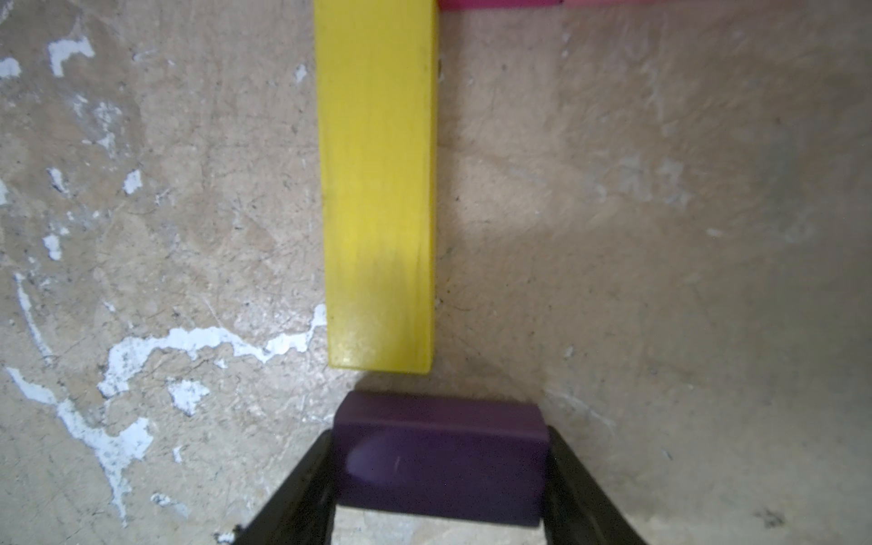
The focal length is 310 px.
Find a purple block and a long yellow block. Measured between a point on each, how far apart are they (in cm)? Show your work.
Purple block: at (441, 453), depth ≈ 8.4 cm
Long yellow block: at (377, 189), depth ≈ 7.7 cm
Gap across the image ≈ 6.7 cm
Depth gap = 8.4 - 7.7 = 0.7 cm
Total distance = √(gap across the image² + depth gap²) = √(6.7² + 0.7²) = 6.7 cm
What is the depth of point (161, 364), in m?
0.108
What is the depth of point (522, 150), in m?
0.086
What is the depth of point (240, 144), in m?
0.093
